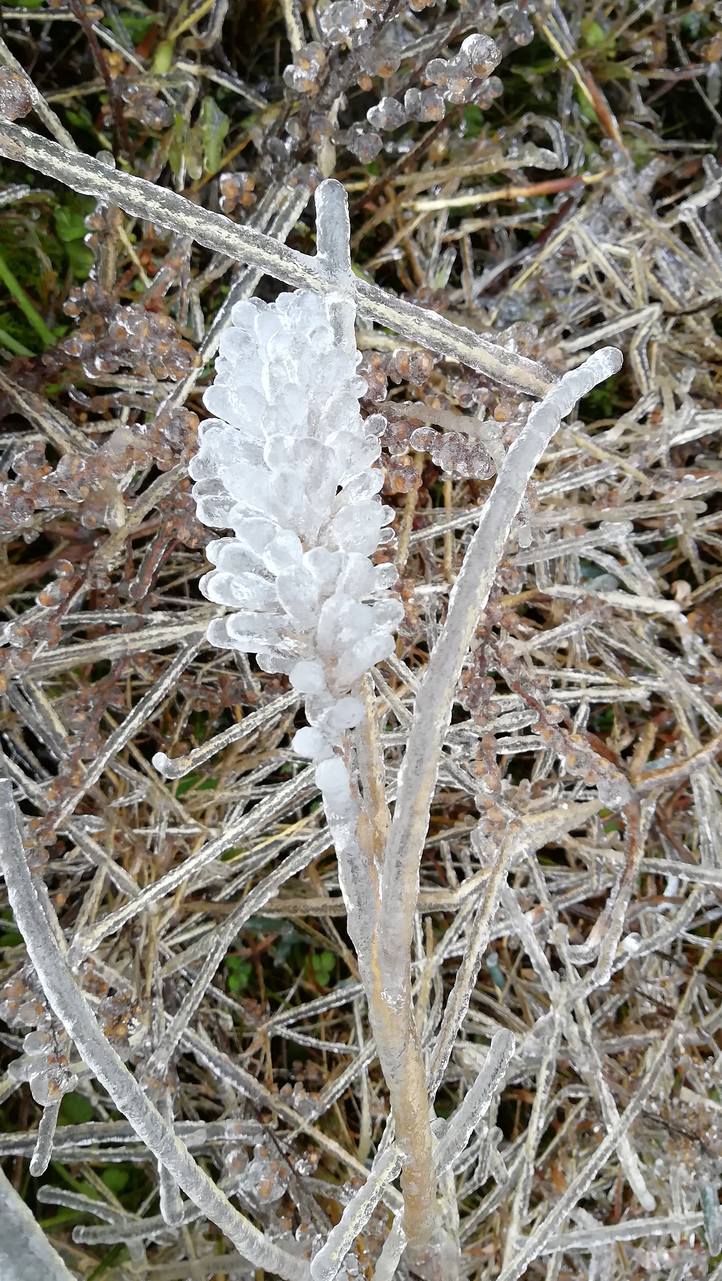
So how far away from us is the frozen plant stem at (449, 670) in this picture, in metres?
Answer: 0.190 m
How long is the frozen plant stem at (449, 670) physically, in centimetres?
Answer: 12.5 cm
